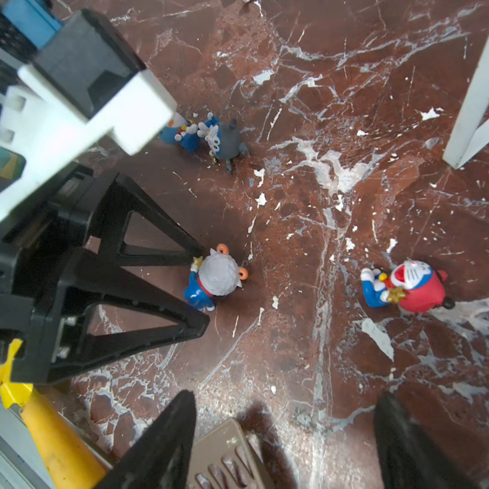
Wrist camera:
To bring the blue toy at 187,131 to the red-headed toy at 412,285, should the robot move it toward the left or the right side of the image?
right
The grey toy at 228,139 doesn't move. Which way, right or left, does the red-headed toy at 412,285 need to travel in the image to reach it?
left
Judging by depth from the camera, is the grey toy at 228,139 closer or farther than the red-headed toy at 412,285?
farther
Given the blue toy at 187,131, is the red-headed toy at 412,285 down or up from it in the picture?
down
For reaching the red-headed toy at 412,285, does the grey toy at 228,139 go up or down in the picture?
down
The red-headed toy at 412,285 is the target. Does the blue toy at 187,131 need to go farther from the camera or closer to it to reach it? Answer with one word.
closer
